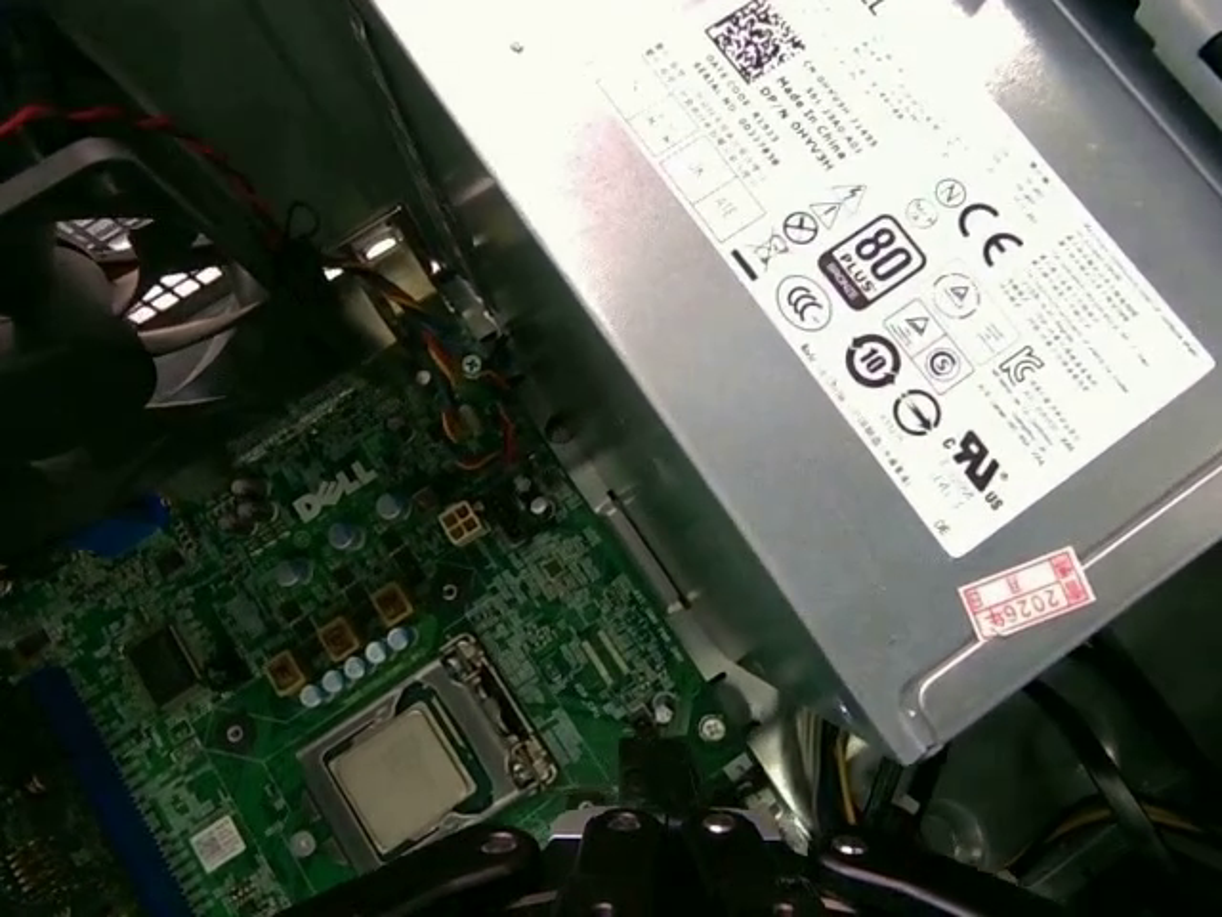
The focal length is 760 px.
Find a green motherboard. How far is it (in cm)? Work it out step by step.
Pixel: (379, 639)
Opposite edges: (147, 825), (605, 529)
Size in pixels = √((605 - 147)² + (825 - 529)²) = 545 px
Actual size ≈ 16.1 cm
Distance from the camera = focal length × actual size / size in pixels = 760 × 16.1 / 545 = 22.5 cm
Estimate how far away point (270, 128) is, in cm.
15.7
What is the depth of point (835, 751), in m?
0.21
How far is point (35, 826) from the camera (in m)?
0.19
